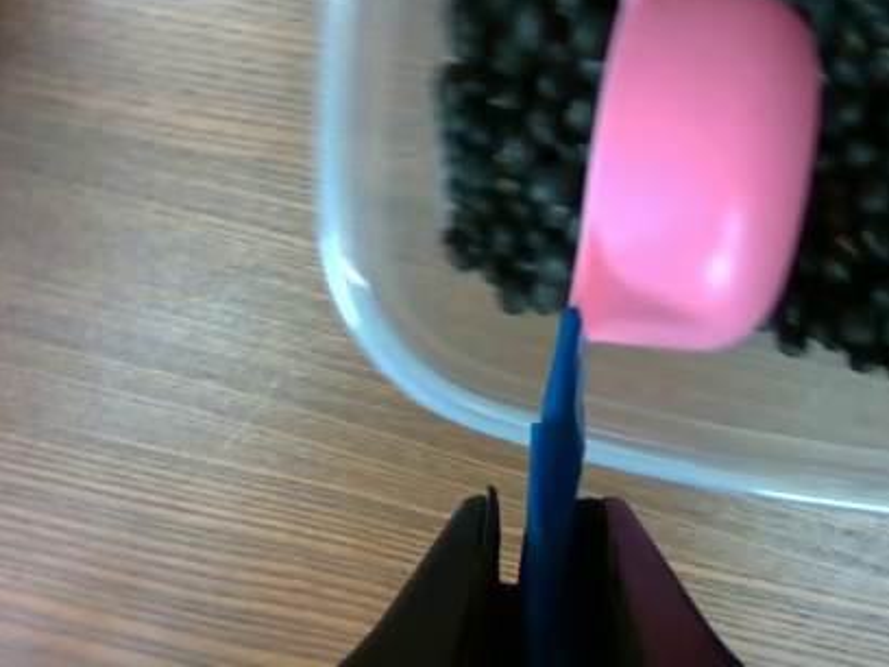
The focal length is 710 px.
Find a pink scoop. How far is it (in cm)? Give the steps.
Position in the image: (702, 147)
Edge pixels: (590, 150), (808, 185)
Apparent size = √((808 - 590)² + (185 - 150)²) = 221 px
True size ≈ 4.4 cm
Depth = focal length · true size / apparent size = 710 · 4.4 / 221 = 14.1 cm
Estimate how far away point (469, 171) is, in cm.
15.9
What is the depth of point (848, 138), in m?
0.154
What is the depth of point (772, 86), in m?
0.134
